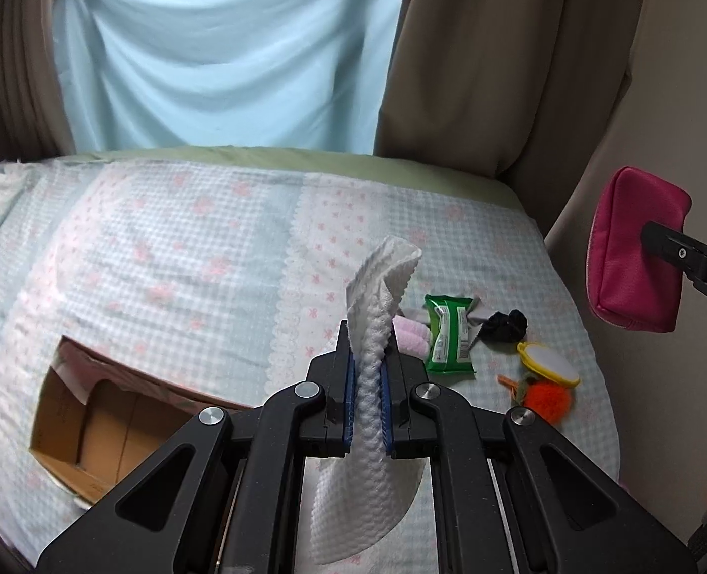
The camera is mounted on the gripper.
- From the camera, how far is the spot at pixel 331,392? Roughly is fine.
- 8 cm
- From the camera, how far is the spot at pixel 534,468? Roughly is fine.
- 5 cm
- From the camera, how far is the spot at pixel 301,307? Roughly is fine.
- 45 cm
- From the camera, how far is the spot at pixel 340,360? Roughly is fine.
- 9 cm
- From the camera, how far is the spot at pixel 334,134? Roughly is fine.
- 88 cm
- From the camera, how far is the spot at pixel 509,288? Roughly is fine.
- 50 cm
